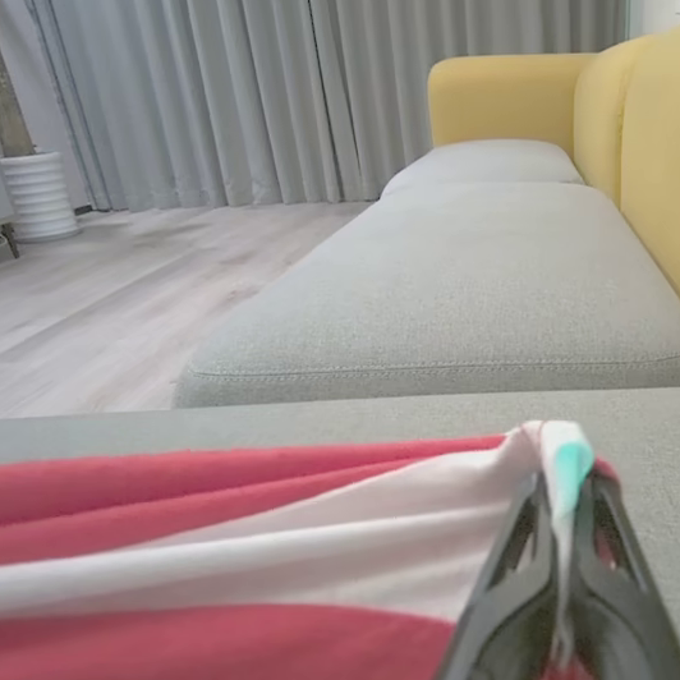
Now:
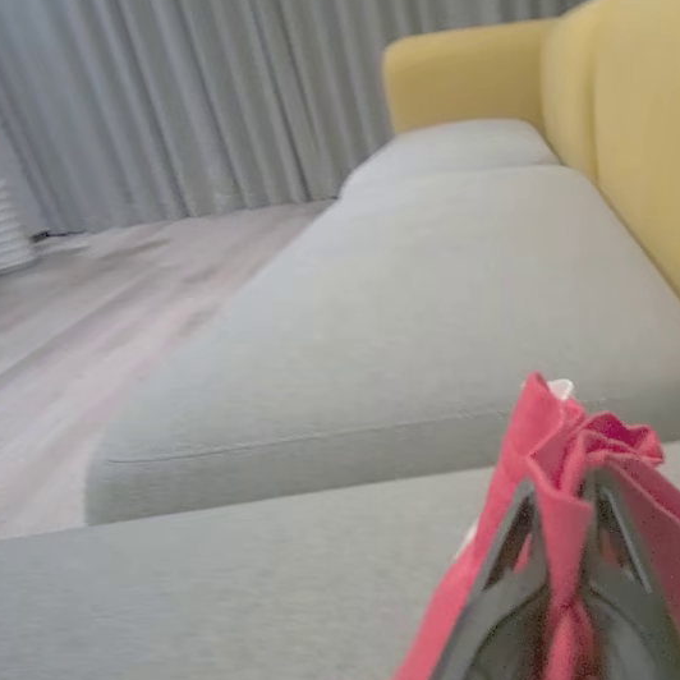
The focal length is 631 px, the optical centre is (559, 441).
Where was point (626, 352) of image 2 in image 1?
[629, 327]
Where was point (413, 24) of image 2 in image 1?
[459, 44]
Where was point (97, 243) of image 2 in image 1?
[138, 221]
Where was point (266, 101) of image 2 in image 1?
[312, 104]
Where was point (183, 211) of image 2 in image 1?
[222, 200]
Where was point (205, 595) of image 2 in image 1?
[312, 434]
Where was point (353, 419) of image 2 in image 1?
[403, 358]
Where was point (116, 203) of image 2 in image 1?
[159, 186]
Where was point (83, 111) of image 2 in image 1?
[138, 97]
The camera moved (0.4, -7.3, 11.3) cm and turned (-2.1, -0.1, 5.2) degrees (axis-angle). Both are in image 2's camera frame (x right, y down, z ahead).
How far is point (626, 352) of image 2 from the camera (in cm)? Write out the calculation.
Match in image 1: (629, 327)
Lens distortion: small
With the camera's turn undone = (629, 327) rotated by (2.1, 0.1, -5.2) degrees = (619, 297)
Shift in y = 297 - 352 = -55 px
Pixels from centre = 297 - 441 = -144 px
Depth = (focal length * move down - pixels from centre * move ahead) / shift = (631 * (-7.3) - (-144) * 11.3) / (-55) = (-4606.3 - (-1627.2)) / (-55) = -2979.1 / (-55) = 54.2 cm
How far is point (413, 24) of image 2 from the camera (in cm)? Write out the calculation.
Match in image 1: (459, 44)
Lens distortion: small
With the camera's turn undone = (459, 44) rotated by (2.1, 0.1, -5.2) degrees = (420, 22)
Shift in x = 420 - 413 = 7 px, too small to triangulate
Depth ≈ 297.8 cm
